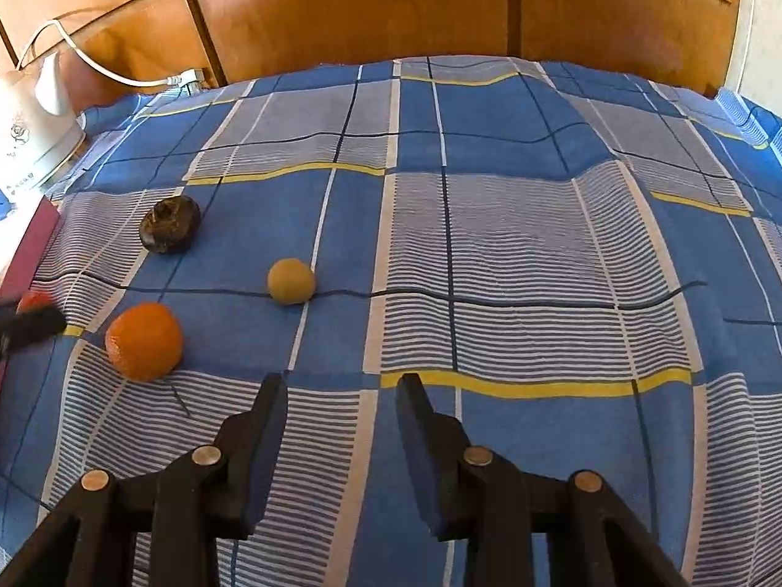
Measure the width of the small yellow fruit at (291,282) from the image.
0.025 m
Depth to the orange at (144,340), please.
0.168 m
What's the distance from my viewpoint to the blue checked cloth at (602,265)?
0.180 m
